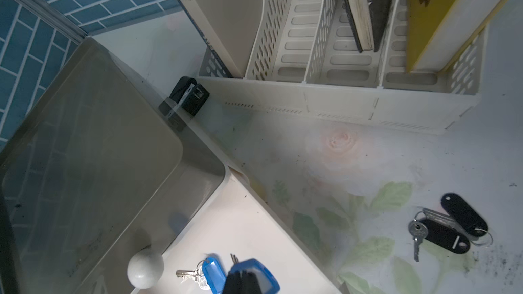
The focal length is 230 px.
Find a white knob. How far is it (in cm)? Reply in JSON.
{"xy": [145, 266], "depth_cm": 18.2}
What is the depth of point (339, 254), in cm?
29.7
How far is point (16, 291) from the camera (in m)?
0.198
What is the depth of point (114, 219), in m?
0.180
